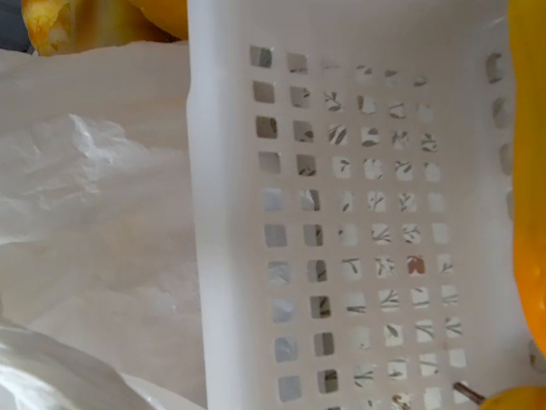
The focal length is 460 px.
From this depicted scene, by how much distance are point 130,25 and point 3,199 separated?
193mm

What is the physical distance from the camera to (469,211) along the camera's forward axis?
0.185 meters

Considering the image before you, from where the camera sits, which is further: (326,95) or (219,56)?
(326,95)

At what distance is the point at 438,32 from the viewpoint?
18.6 cm

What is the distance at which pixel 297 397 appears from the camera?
13.4 centimetres

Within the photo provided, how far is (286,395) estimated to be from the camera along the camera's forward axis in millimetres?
133

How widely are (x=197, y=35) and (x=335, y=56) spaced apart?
4.7cm

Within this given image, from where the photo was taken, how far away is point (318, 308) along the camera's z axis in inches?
5.90

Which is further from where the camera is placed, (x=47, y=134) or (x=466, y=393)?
(x=466, y=393)

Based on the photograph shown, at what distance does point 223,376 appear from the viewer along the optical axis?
12.7cm

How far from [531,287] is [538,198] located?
0.89 inches

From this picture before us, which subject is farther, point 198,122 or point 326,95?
point 326,95

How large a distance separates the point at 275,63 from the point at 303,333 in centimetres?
7.8

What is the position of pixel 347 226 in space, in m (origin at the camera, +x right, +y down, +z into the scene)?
(0.023, 0.007, 0.161)

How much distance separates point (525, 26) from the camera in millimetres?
146

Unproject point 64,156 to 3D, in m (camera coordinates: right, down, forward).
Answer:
(-0.069, -0.015, 0.145)

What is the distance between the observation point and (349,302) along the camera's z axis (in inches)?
6.06

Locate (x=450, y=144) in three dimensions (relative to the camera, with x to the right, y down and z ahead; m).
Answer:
(0.063, -0.020, 0.189)

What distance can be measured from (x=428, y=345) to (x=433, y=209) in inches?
1.78

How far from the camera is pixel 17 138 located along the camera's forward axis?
0.451 ft

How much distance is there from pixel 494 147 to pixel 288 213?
0.088 meters
